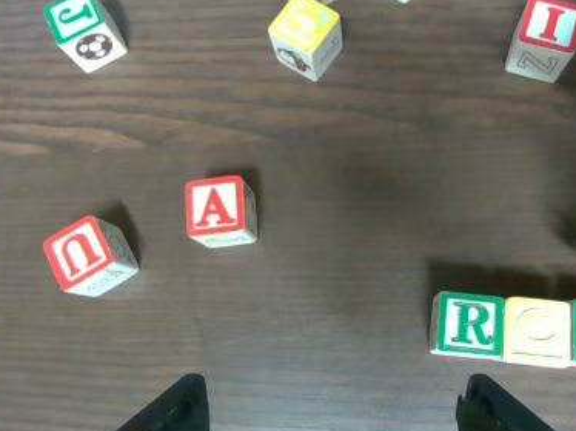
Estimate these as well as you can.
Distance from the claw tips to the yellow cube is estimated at 22.6 centimeters.
